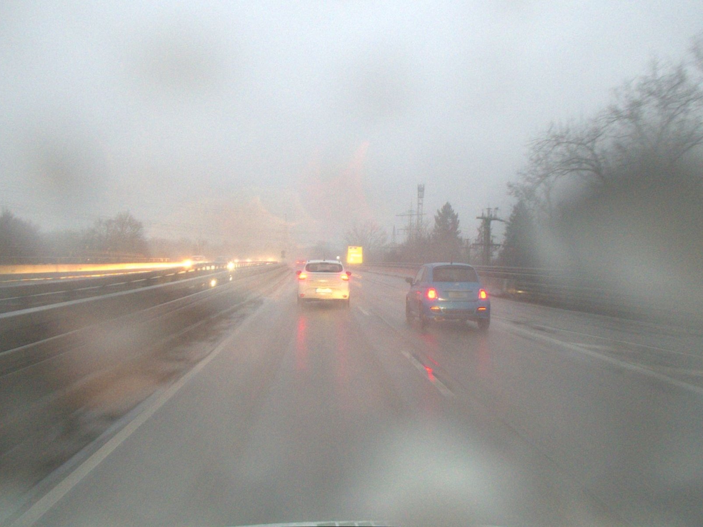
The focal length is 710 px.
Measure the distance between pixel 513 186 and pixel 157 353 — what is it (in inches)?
328

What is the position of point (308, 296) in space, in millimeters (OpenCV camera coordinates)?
(-1344, 984, 22003)

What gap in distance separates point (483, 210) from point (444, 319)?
2.42 meters

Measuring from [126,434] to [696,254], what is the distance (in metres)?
24.6

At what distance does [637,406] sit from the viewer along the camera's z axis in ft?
24.8

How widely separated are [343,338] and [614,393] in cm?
1386

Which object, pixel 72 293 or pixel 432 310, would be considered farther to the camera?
pixel 432 310

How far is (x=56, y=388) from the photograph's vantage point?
7507 millimetres

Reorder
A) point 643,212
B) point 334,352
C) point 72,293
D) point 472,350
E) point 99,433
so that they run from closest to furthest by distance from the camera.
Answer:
point 99,433 → point 72,293 → point 472,350 → point 334,352 → point 643,212

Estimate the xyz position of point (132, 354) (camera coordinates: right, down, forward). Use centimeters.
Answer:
(-318, 125, 1022)

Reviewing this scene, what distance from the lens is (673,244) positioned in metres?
26.2

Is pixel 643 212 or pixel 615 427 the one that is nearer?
pixel 615 427

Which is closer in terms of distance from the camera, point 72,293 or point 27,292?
point 27,292

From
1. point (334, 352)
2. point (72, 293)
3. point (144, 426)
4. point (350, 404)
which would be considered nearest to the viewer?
point (144, 426)

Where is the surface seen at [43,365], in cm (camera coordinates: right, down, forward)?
(-304, 96, 694)

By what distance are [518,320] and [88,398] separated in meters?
10.1

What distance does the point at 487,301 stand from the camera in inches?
609

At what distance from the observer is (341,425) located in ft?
22.1

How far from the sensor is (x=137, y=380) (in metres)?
8.93

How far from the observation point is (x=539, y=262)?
15.5 metres

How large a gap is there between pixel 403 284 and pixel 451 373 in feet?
6.88

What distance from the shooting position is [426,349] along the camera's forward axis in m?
15.5

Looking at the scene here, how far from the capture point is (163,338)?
12.3 m
